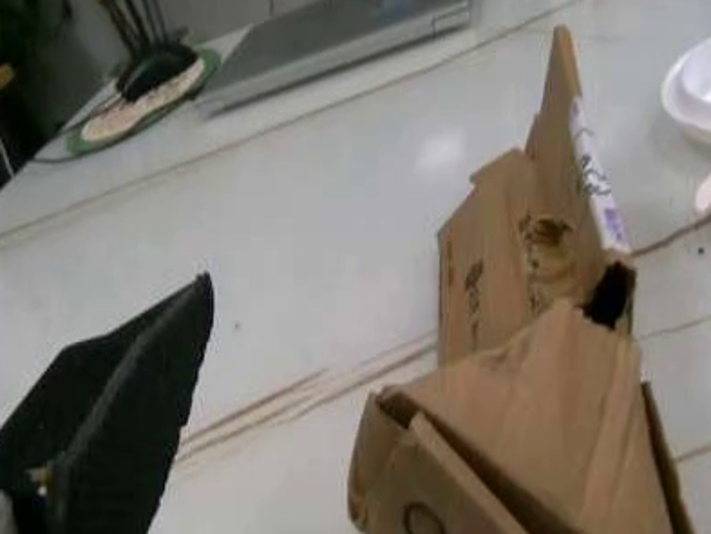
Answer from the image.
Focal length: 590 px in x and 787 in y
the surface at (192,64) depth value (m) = 0.836
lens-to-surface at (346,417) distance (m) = 0.286
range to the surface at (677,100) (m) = 0.319
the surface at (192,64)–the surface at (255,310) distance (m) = 0.539
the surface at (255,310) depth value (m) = 0.377
